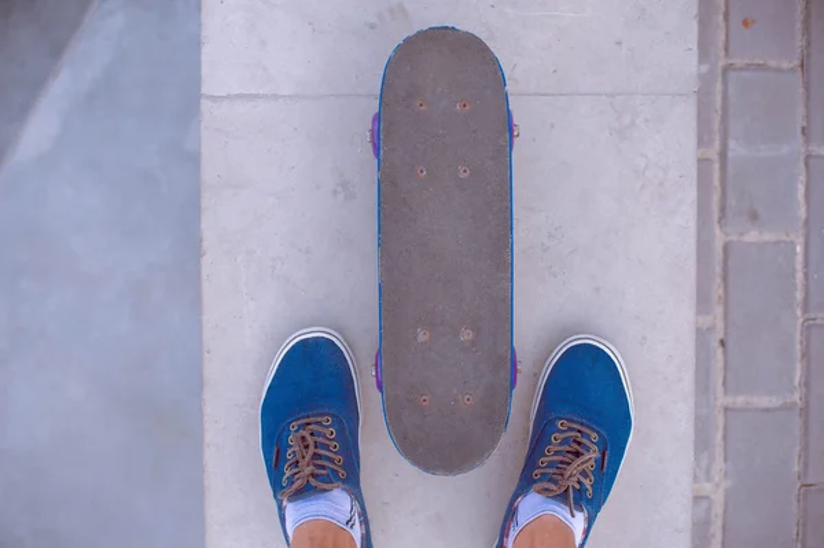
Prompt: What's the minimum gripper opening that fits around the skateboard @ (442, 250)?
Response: Approximately 13.1 centimeters.

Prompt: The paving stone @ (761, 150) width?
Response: Approximately 8.7 centimeters.

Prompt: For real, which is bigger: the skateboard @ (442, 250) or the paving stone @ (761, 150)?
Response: The skateboard.

